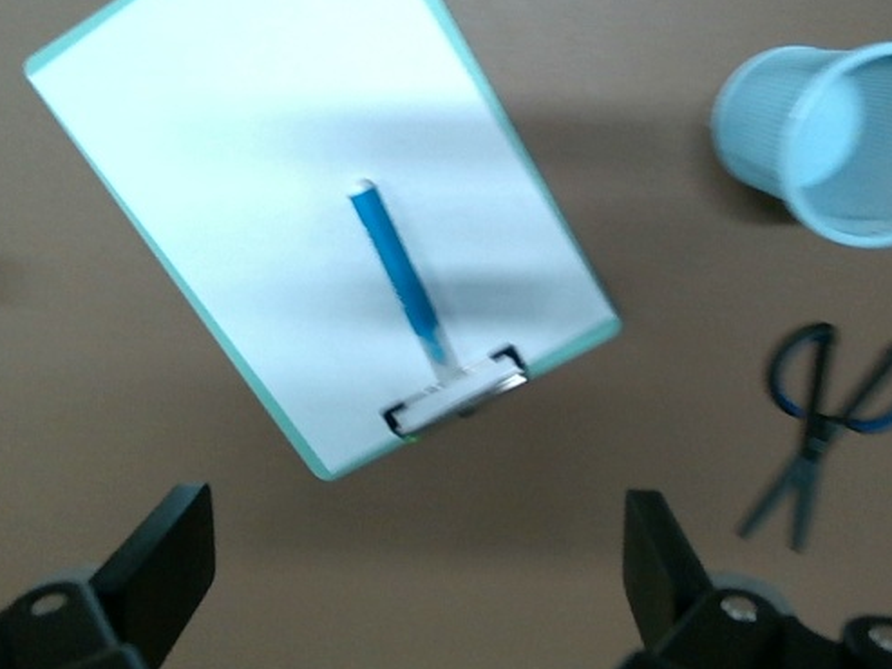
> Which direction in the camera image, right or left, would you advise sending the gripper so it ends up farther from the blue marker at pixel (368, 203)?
Right
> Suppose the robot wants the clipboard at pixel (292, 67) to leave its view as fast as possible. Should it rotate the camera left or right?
Right
